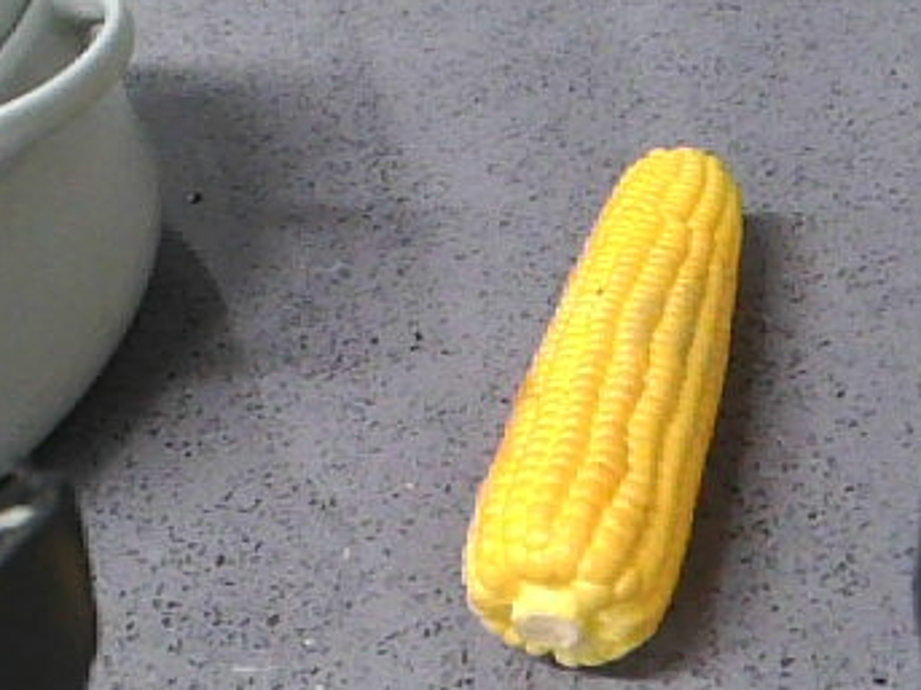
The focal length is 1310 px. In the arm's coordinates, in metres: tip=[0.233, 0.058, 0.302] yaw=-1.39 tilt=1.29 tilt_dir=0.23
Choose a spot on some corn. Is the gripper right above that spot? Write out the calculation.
Corn: at (618, 390)
Going straight down, the gripper lands: below the picture
Error right in the picture ≈ 0.005 m
Error up in the picture ≈ 0.145 m
Picture right, in the arm's axes = (cos(yaw), sin(yaw)) = (cos(-1.39), sin(-1.39)) = (0.180, -0.984)
Picture up, in the arm's axes = (-sin(yaw), cos(yaw)) = (0.984, 0.180)
Move = error right × picture right + error up × picture up = 0.005 × (0.180, -0.984) + 0.145 × (0.984, 0.180) = (0.144, 0.021) m
Target = tip + move = (0.233, 0.058) + (0.144, 0.021) = (0.377, 0.079) m
Length of the move = √(0.144² + 0.021²) = 0.146 m
Lined up (within 0.02 m)? 0.146 ≥ 0.02, so no
